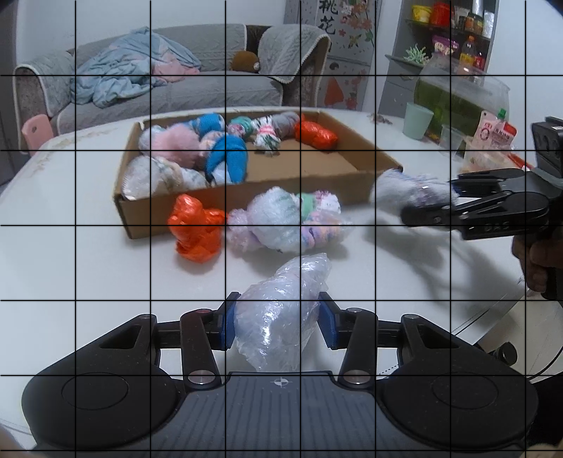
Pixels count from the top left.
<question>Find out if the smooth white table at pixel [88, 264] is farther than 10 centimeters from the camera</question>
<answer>yes</answer>
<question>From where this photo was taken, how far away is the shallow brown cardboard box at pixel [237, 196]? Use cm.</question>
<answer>23.4</answer>
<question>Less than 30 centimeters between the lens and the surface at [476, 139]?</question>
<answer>no</answer>
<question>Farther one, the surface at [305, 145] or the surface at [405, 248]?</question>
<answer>surface at [305, 145]</answer>
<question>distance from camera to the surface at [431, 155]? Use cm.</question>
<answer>50.8</answer>
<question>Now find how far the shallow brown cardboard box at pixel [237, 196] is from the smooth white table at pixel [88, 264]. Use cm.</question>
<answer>15.7</answer>
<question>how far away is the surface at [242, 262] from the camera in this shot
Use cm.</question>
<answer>22.3</answer>
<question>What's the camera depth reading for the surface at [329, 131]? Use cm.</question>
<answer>39.7</answer>
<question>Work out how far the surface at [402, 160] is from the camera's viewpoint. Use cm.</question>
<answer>44.7</answer>
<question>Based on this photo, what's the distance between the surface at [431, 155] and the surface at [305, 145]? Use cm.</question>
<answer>32.0</answer>
